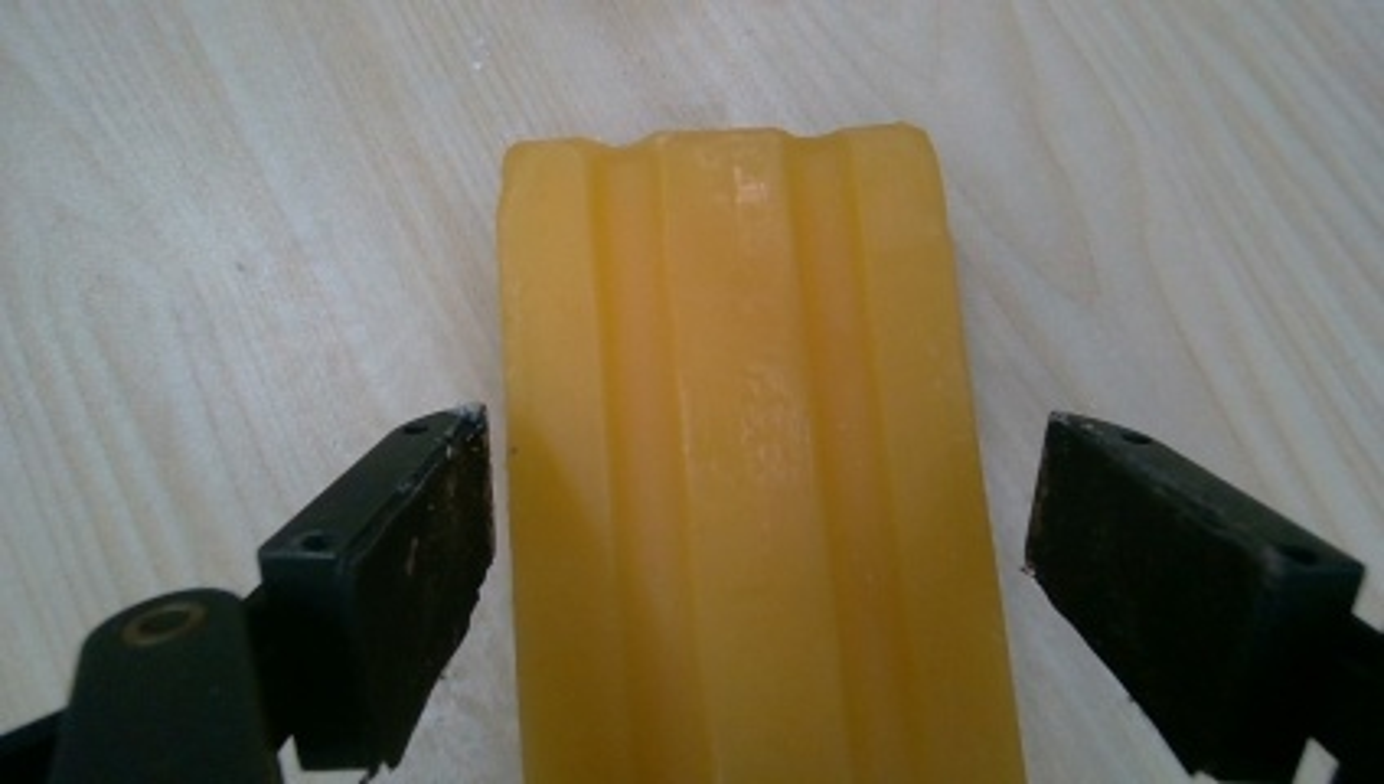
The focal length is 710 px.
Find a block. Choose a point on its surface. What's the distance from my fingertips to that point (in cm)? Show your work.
Where the fingertips would meet: at (747, 432), depth ≈ 11.2 cm
Block: at (742, 406), depth ≈ 10.8 cm
Forward = object depth - fingertip depth = 10.8 - 11.2 = -0.4 cm
Right of the fingertips ≈ -0.1 cm
Down from the fingertips ≈ -0.4 cm
Total distance = sqrt(forward^2 + right^2 + down^2) = sqrt((-0.4)^2 + (-0.1)^2 + (-0.4)^2) = 0.6 cm
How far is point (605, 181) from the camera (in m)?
0.112
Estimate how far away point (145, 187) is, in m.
0.136
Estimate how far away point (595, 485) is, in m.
0.104
